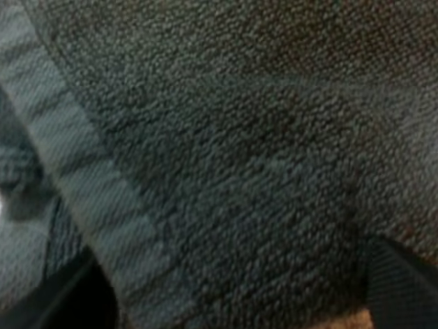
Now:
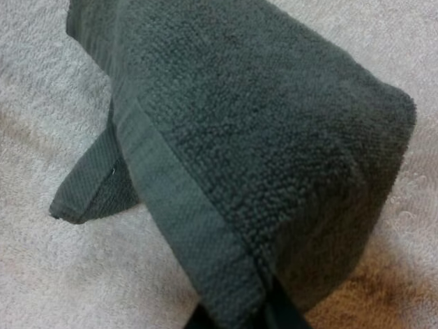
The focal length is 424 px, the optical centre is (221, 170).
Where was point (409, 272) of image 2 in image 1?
out of view
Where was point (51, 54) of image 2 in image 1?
out of view
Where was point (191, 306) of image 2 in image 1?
out of view
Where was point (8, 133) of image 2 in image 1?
out of view
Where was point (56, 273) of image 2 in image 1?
out of view
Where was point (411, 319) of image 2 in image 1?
out of view
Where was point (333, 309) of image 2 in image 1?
out of view
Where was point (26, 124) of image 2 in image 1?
out of view
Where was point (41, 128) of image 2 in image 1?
out of view
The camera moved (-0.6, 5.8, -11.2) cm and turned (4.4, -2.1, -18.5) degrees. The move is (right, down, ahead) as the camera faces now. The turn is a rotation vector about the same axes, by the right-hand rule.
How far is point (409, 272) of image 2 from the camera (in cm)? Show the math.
Same point in image 1: out of view, so can't triangulate
Estimated depth ≈ 24.8 cm
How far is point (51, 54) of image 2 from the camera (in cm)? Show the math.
Same point in image 1: out of view, so can't triangulate
Estimated depth ≈ 27.5 cm
